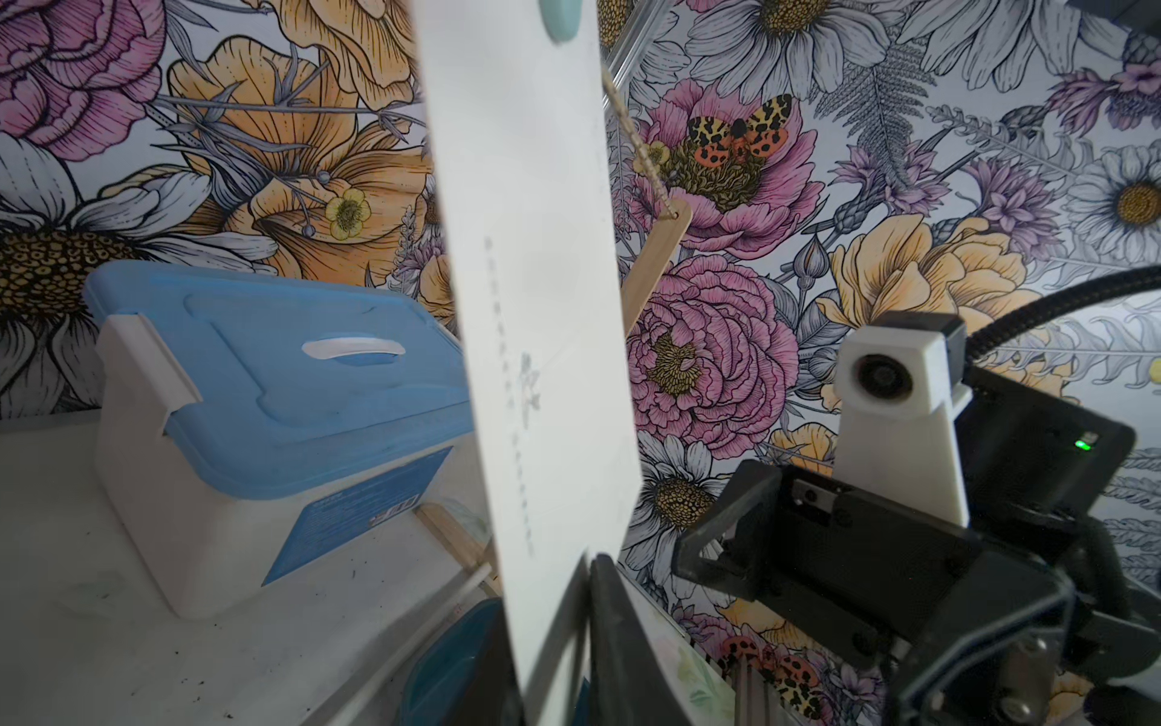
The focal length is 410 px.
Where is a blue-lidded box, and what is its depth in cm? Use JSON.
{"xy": [288, 412], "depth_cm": 29.8}
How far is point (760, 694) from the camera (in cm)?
63.3
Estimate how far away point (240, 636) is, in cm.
33.0
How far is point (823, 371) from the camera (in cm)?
63.0
